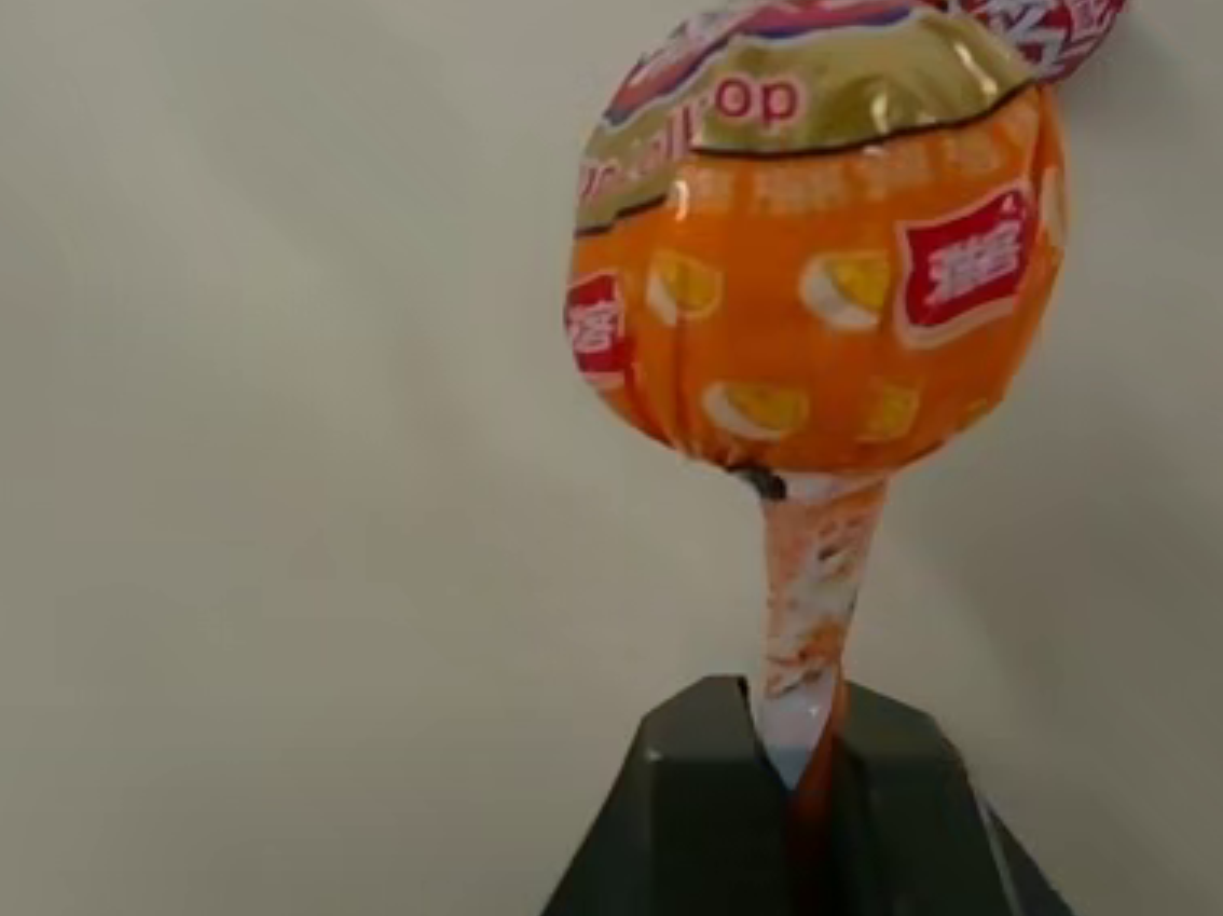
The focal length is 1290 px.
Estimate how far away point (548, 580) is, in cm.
12.7
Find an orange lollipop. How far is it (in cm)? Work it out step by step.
Pixel: (823, 179)
Opposite edges: (578, 239), (950, 434)
Size in the image = sqrt((950 - 578)^2 + (434 - 239)^2) = 420 px
True size ≈ 2.5 cm
Depth = focal length * true size / size in the image = 1290 * 2.5 / 420 = 7.7 cm
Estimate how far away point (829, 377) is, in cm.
7.2
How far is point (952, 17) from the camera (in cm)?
7.5
